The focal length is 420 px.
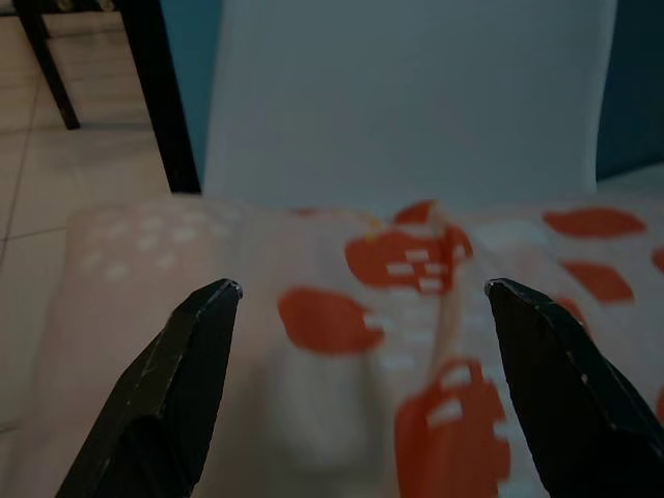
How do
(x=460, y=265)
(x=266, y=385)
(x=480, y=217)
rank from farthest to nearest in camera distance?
(x=480, y=217), (x=460, y=265), (x=266, y=385)

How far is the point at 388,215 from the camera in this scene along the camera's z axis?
0.372 meters

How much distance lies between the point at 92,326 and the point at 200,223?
7.5 centimetres

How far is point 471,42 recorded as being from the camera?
34.6 cm

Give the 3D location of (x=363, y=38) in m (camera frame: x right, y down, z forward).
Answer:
(0.023, -0.159, 0.325)

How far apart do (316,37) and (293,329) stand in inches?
8.99

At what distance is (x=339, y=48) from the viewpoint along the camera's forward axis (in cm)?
32.4

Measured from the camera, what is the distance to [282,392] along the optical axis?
0.173 metres

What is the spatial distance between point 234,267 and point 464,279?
4.83 inches

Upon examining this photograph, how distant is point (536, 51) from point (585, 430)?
37.3cm

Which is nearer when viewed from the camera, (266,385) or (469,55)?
(266,385)

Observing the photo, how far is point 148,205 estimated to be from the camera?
0.845 feet

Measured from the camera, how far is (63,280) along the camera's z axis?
0.787ft

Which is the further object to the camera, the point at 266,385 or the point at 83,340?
the point at 83,340

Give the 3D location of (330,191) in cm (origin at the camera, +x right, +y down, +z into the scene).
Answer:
(-0.3, -4.8, 36.7)

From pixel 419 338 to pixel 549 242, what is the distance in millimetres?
137

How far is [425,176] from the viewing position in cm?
38.5

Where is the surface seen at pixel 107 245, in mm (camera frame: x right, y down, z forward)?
(-126, -1, 238)

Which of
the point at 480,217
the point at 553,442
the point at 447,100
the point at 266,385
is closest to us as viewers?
the point at 553,442

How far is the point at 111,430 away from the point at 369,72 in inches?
12.80

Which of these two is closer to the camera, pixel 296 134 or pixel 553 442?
pixel 553 442

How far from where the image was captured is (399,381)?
0.629 ft

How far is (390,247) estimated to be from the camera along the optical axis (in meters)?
0.263
